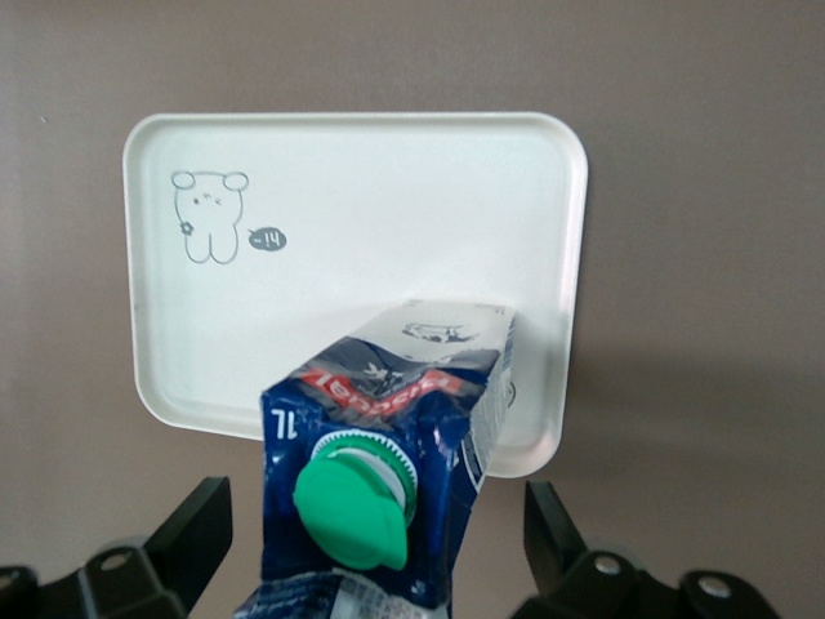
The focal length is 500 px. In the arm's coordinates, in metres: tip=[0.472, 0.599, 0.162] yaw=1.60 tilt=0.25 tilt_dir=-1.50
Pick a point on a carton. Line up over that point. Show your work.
Carton: pixel (386, 451)
Going straight down, the gripper lands at: (382, 493)
Gap right in the image ≈ 0.009 m
Gap up in the image ≈ 0.025 m
Image right, in the arm's axes = (cos(yaw), sin(yaw)) = (cos(1.60), sin(1.60)) = (-0.029, 1.000)
Image up, in the arm's axes = (-sin(yaw), cos(yaw)) = (-1.000, -0.029)
Move = gap right × image right + gap up × image up = 0.009 × (-0.029, 1.000) + 0.025 × (-1.000, -0.029) = (-0.025, 0.008) m
Goal = tip + move = (0.472, 0.599) + (-0.025, 0.008) = (0.447, 0.607) m
Distance to move = √((-0.025)² + 0.008²) = 0.026 m
Lined up before the move (within 0.02 m)? 0.026 ≥ 0.02, so no
